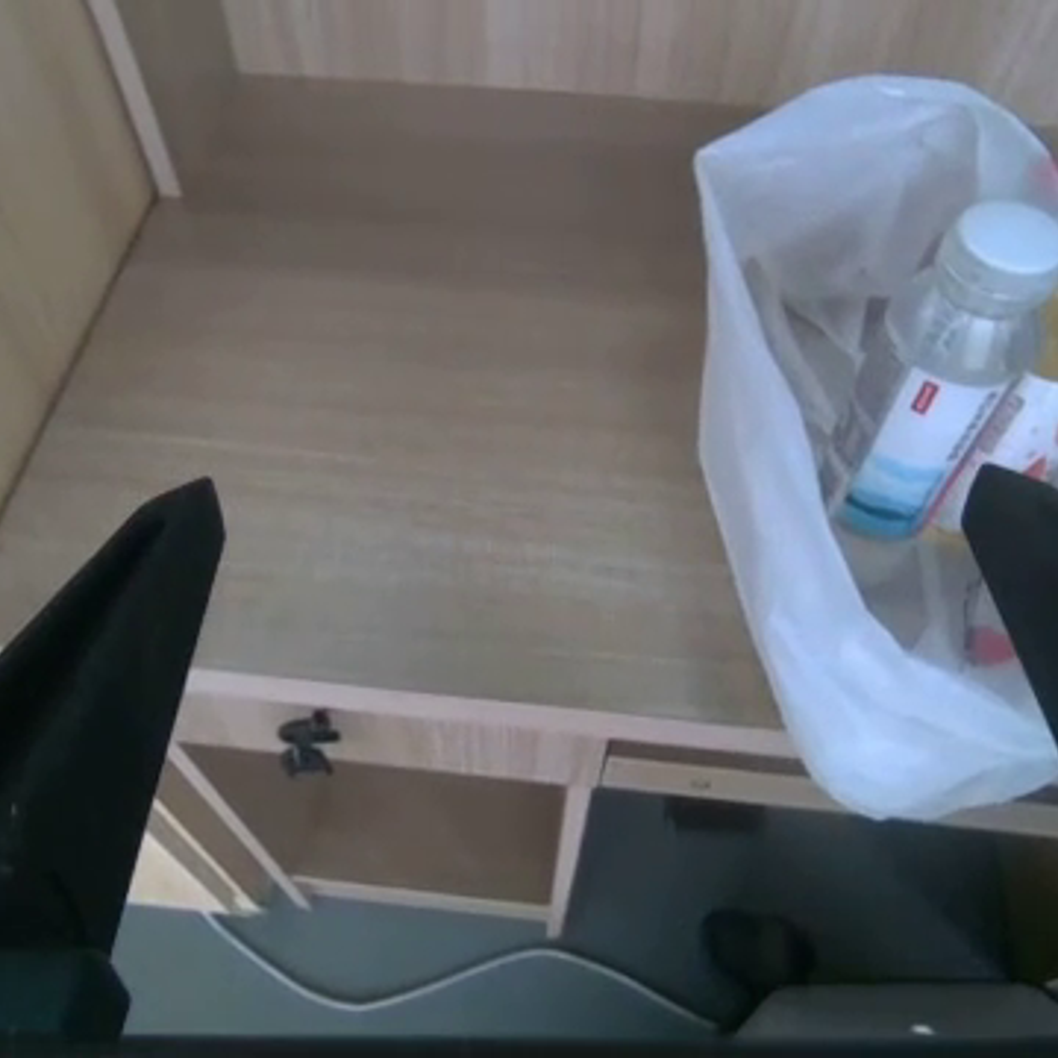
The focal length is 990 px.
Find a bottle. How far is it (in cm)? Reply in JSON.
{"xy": [953, 339], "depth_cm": 34.3}
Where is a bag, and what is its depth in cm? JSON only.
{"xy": [841, 180], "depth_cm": 51.2}
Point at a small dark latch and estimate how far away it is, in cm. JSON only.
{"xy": [307, 733], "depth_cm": 48.4}
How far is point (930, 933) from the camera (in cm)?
103.9
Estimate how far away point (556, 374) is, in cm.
54.5
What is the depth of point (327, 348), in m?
0.556
